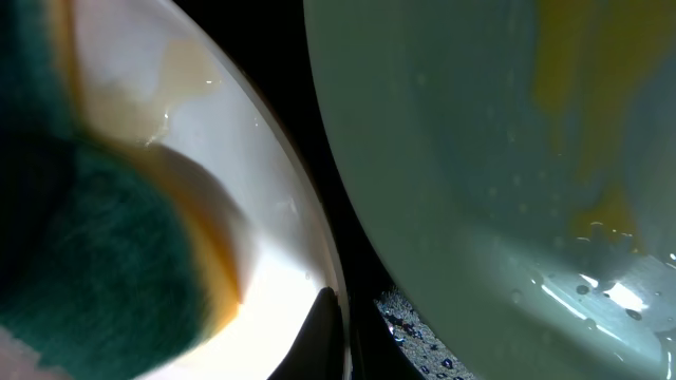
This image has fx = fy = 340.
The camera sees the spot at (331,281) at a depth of 10 centimetres.
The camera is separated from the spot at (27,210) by 8 centimetres.
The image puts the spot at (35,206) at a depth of 8 centimetres.
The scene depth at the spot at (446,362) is 10 centimetres.
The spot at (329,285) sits 10 centimetres from the camera.
